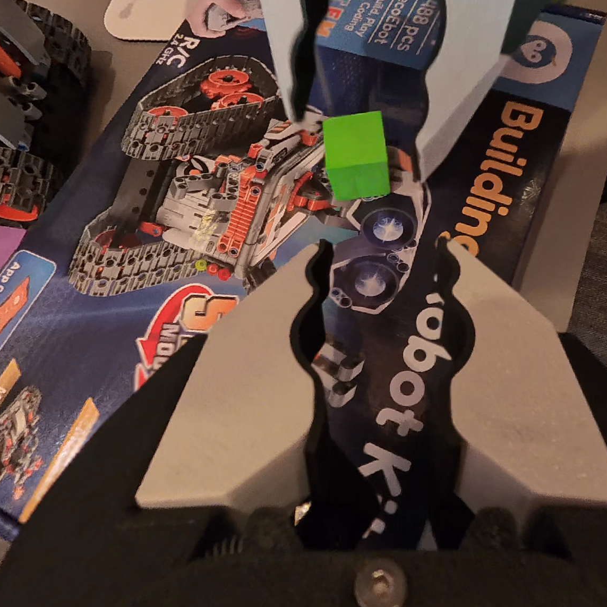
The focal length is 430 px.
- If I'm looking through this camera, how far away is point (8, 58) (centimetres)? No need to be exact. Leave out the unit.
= 29
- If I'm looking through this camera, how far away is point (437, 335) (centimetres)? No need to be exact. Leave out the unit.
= 16
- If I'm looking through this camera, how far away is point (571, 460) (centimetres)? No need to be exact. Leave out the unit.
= 6
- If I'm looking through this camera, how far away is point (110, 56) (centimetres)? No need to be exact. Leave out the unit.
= 36
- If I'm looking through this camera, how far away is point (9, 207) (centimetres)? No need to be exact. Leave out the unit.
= 30
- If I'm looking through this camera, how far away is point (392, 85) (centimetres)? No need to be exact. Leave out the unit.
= 21
